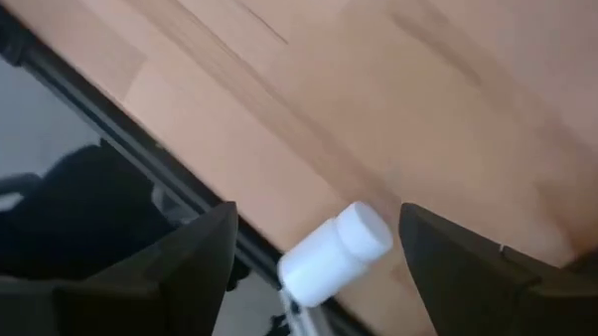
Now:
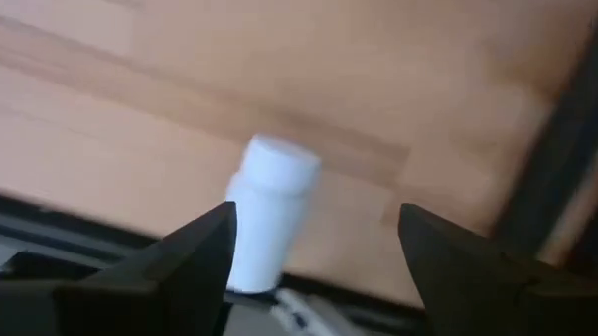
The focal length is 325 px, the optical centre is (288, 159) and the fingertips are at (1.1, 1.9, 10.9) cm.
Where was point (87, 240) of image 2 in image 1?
[171, 175]
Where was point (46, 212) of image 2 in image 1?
[159, 147]
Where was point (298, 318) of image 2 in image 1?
[294, 305]
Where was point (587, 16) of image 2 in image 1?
out of view
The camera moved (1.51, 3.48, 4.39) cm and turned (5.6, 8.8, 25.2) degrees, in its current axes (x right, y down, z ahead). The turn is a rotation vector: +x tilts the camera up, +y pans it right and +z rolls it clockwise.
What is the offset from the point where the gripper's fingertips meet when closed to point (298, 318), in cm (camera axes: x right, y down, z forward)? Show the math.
In image 1: (294, 305)
Lens distortion: small
Without the rotation = (294, 305) rotated by (-5.6, -8.8, -25.2) degrees = (316, 337)
Parallax in y = 337 - 318 = 19 px
Pixels from centre = 337 - 159 = 178 px
Depth = (focal length × move down - pixels from centre × move ahead) / parallax = (325 × 3.48 - 178 × 4.39) / 19 = (1131 - 781.42) / 19 = 349.58 / 19 = 18.4 cm
Right of the camera = (x - centre x) × depth / focal length = (298 - 288) × 18.4 / 325 = 0.6 cm
Down from the camera = (y - centre y) × depth / focal length = (318 - 159) × 18.4 / 325 = 9.0 cm
Offset = (right, down, depth) - fingertips = (0.6, 9.0, 18.4) - (1.1, 1.9, 10.9) = (-0.5, 7.1, 7.5) cm
Would closing now pinch that exact spot? no
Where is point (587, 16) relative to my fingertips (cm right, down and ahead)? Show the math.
In image 1: out of view, so can't triangulate
Estimated depth ≈ 16.0 cm
Right of the camera ≈ 14.9 cm
Down from the camera ≈ -7.1 cm
Offset = (right, down, depth) - fingertips = (14.9, -7.1, 16.0) - (1.1, 1.9, 10.9) = (13.8, -9.0, 5.1) cm
Would closing now pinch that exact spot? no
